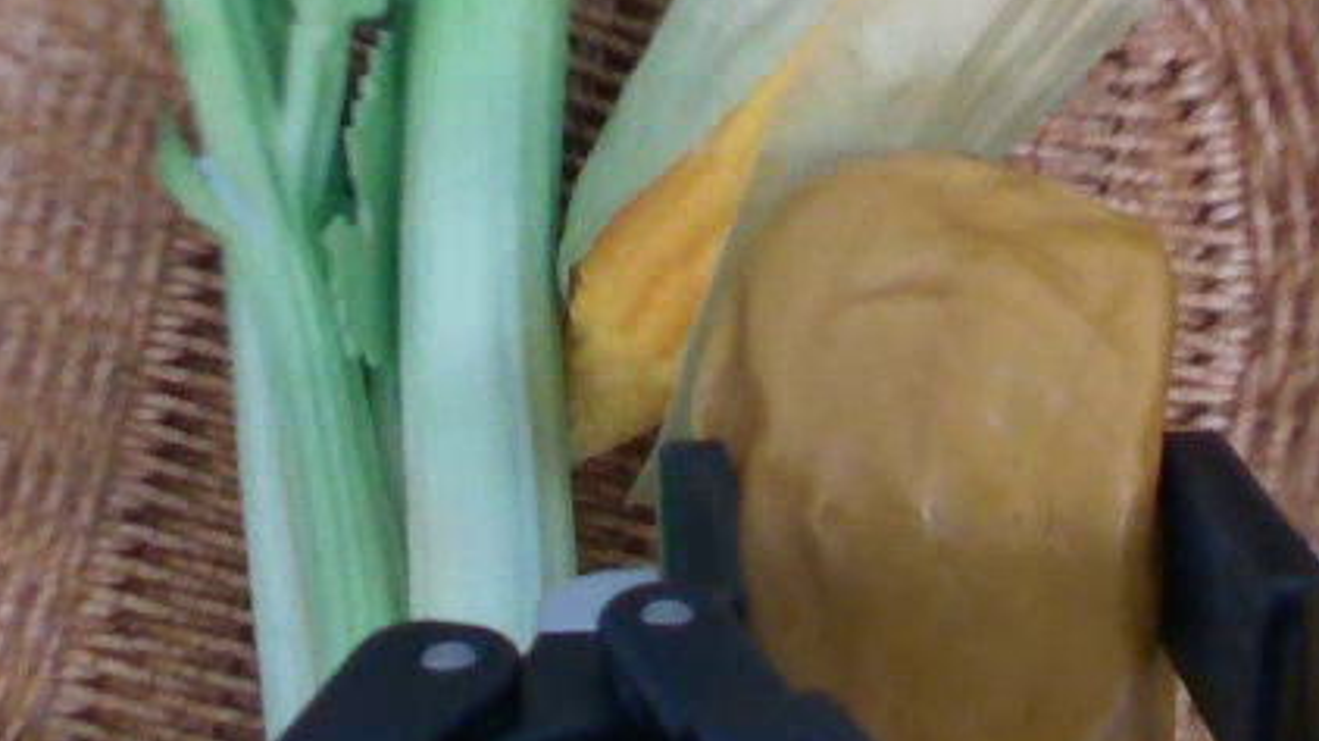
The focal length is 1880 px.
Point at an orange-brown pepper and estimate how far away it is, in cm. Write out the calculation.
Pixel: (964, 483)
Opposite edges: (742, 492), (1155, 489)
Size in the image = √((1155 − 742)² + (492 − 489)²) = 413 px
True size ≈ 3.9 cm
Distance from the camera = focal length × true size ÷ size in the image = 1880 × 3.9 ÷ 413 = 17.8 cm
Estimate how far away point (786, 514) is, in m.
0.182
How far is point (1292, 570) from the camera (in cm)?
15.9
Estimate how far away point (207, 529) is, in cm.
29.8
